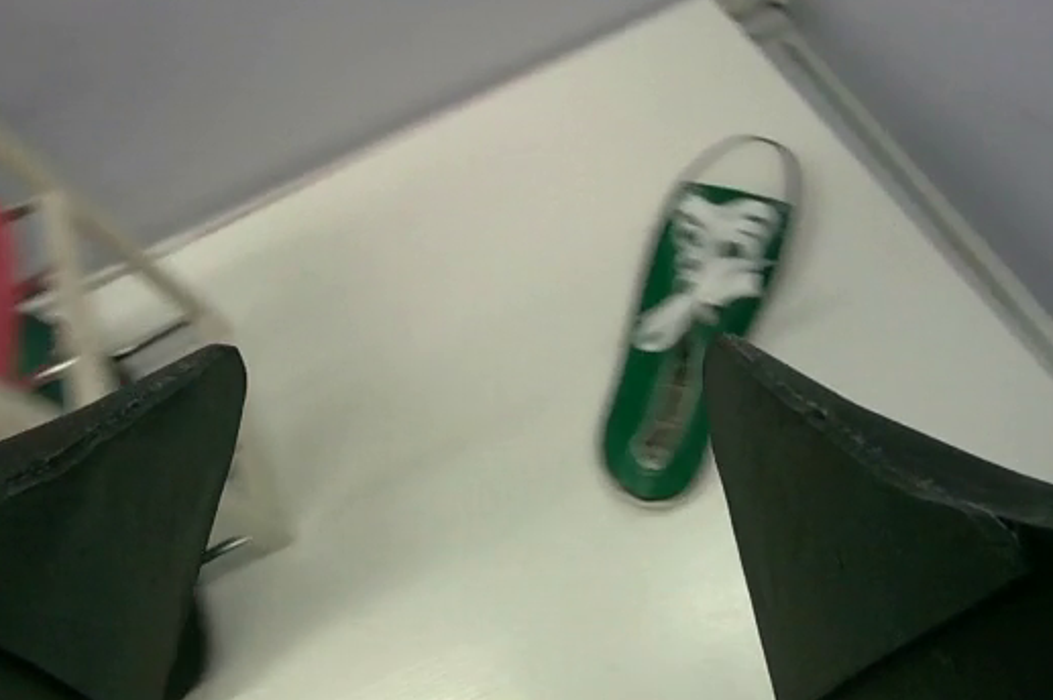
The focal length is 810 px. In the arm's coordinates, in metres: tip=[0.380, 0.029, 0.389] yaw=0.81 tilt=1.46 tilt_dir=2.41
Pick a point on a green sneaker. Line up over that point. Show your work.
Green sneaker: at (689, 322)
Spot straight below the gripper: (647, 636)
Offset right in the picture ≈ 0.047 m
Offset up in the picture ≈ 0.147 m
Picture right, in the arm's axes = (cos(yaw), sin(yaw)) = (cos(0.81), sin(0.81)) = (0.689, 0.724)
Picture up, in the arm's axes = (-sin(yaw), cos(yaw)) = (-0.724, 0.689)
Move = offset right · picture right + offset up · picture up = 0.047 · (0.689, 0.724) + 0.147 · (-0.724, 0.689) = (-0.074, 0.135) m
New position = tip + move = (0.380, 0.029) + (-0.074, 0.135) = (0.306, 0.164) m
Length of the move = √((-0.074)² + 0.135²) = 0.154 m
Lined up to begin with (within 0.02 m)? 0.154 ≥ 0.02, so no
